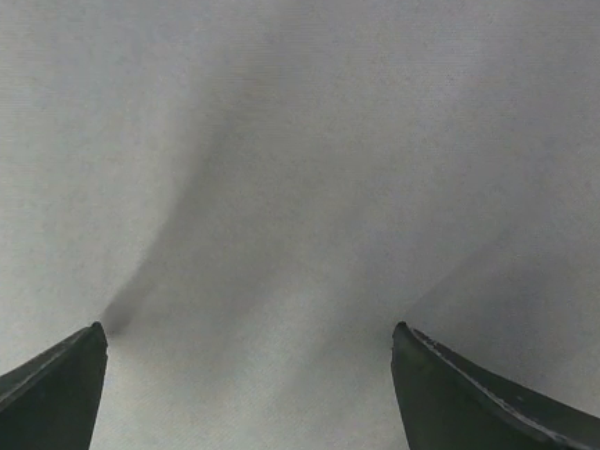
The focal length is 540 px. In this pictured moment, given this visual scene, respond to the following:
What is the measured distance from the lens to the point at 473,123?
12.9cm

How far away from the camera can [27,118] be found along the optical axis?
0.405 feet

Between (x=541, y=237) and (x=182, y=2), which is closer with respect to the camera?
(x=182, y=2)

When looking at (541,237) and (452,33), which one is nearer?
(452,33)

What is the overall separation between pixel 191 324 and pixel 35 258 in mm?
46

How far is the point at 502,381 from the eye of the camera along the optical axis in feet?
0.340

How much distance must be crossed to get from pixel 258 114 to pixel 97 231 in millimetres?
51

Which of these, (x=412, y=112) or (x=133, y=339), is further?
(x=133, y=339)

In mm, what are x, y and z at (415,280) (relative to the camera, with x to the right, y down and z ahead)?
(30, 15, 145)

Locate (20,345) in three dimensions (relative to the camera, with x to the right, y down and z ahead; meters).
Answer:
(-0.082, 0.035, 0.149)

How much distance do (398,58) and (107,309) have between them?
0.098m

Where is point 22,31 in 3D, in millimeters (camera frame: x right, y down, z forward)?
(-60, -42, 116)

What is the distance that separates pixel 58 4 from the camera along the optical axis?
11.4cm

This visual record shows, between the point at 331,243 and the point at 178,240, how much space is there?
3.9cm

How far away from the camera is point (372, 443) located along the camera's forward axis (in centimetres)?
16.8

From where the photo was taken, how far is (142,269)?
0.462 feet

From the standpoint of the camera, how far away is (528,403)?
0.092 meters

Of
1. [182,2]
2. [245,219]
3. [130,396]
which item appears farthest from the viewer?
[130,396]

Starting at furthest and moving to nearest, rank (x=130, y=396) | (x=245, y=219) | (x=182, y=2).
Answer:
(x=130, y=396)
(x=245, y=219)
(x=182, y=2)

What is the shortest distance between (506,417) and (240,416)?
3.80 inches

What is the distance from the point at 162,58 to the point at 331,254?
62 mm

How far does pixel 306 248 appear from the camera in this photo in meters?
0.140

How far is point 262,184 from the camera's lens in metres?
0.133
